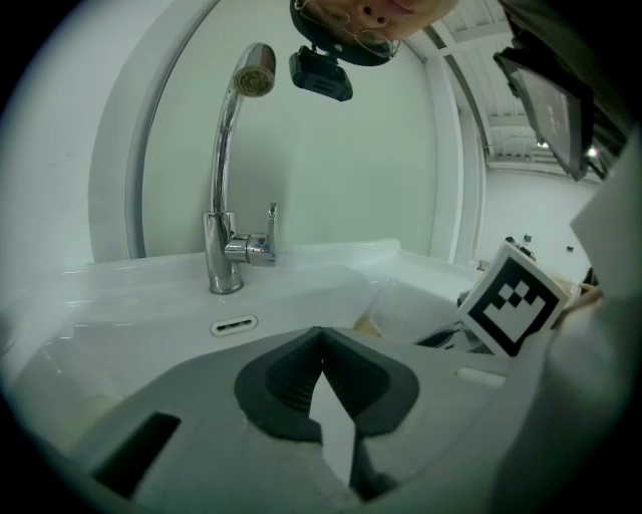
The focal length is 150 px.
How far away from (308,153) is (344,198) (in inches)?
7.40

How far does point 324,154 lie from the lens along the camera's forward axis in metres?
0.420

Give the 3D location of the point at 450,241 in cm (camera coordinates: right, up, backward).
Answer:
(91.4, 9.5, -87.7)

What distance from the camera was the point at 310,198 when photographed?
0.436 m

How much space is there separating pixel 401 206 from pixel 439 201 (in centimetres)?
51.9

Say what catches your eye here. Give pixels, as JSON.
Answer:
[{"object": "tall chrome faucet", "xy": [220, 189]}]

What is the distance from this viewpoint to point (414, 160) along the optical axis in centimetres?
67.7

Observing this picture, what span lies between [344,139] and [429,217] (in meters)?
0.832

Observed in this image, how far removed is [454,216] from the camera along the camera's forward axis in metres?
0.835

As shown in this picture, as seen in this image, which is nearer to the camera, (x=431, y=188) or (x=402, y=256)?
(x=402, y=256)

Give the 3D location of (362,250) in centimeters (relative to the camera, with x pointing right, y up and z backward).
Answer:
(10.4, 1.1, -37.4)

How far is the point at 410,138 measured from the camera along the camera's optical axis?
62.3 centimetres

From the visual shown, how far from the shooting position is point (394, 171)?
1.980 feet

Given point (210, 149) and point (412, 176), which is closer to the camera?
point (210, 149)

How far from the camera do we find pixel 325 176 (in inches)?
17.36

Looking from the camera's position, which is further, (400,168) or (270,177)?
(400,168)

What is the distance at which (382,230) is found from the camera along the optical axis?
643 millimetres

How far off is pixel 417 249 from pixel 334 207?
71.7cm
